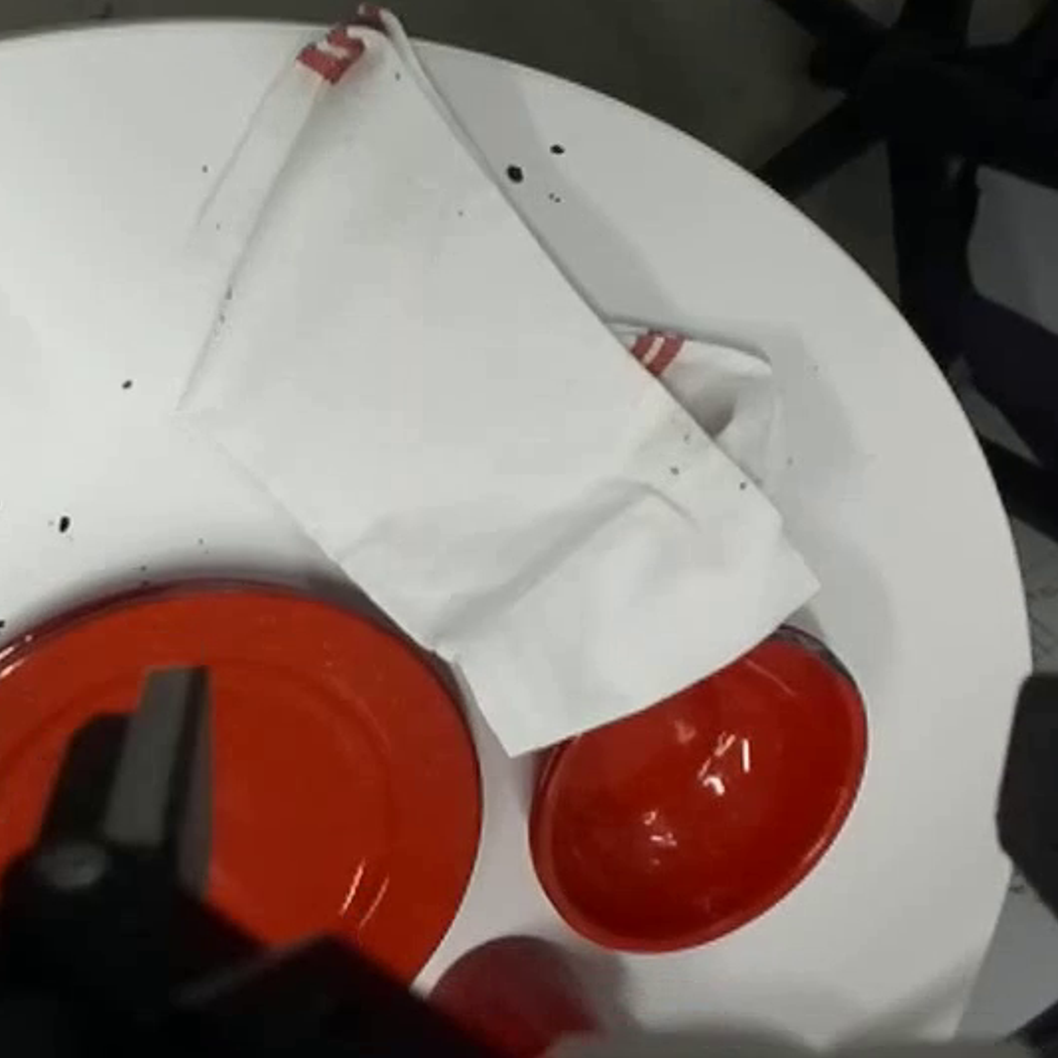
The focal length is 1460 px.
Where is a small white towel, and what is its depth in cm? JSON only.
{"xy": [419, 392], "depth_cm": 53.8}
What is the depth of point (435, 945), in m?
0.635
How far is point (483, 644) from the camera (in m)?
0.545
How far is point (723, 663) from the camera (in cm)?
57.0
